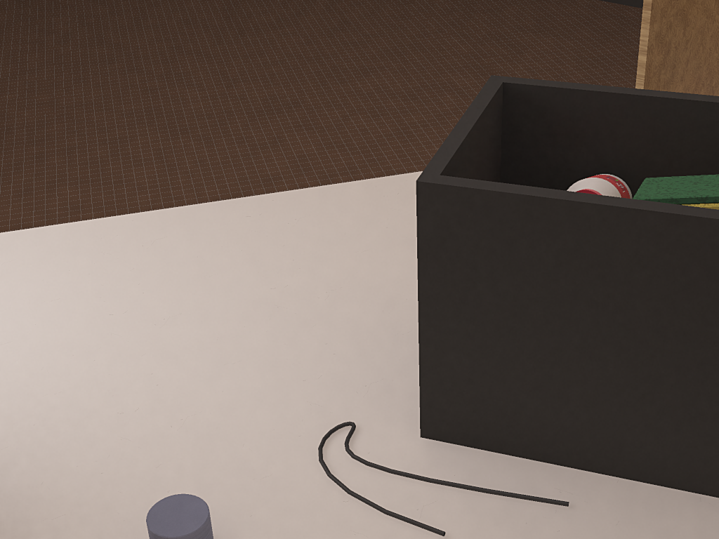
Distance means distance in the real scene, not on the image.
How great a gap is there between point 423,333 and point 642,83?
1.208ft

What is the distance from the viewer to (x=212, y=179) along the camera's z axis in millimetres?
2745

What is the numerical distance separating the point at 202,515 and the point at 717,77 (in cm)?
74.3

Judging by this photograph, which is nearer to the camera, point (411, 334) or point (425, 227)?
point (425, 227)

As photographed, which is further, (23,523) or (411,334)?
(411,334)

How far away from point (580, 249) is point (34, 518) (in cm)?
42.9

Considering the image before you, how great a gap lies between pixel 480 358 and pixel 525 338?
0.04m

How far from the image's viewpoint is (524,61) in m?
3.36

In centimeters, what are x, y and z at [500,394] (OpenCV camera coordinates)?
(10.2, 9.1, 80.5)

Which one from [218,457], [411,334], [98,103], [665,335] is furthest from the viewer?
[98,103]

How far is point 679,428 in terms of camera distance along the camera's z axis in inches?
30.13

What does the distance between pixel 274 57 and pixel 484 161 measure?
8.840ft

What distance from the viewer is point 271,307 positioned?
102.1 centimetres

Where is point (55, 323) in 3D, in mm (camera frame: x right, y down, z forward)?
(-278, 49, 1013)

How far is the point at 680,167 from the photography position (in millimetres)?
869

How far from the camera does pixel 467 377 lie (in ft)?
2.65

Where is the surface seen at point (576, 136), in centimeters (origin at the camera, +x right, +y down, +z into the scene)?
(17.4, -10.7, 88.7)

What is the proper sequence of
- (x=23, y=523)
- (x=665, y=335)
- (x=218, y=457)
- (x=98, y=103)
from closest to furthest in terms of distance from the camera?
(x=665, y=335), (x=23, y=523), (x=218, y=457), (x=98, y=103)

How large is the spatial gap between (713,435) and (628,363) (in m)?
0.08

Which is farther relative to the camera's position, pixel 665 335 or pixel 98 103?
pixel 98 103

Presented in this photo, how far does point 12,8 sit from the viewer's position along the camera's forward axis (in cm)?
402.8

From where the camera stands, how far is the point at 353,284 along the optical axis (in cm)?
105.0

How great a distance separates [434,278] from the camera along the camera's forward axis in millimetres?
775
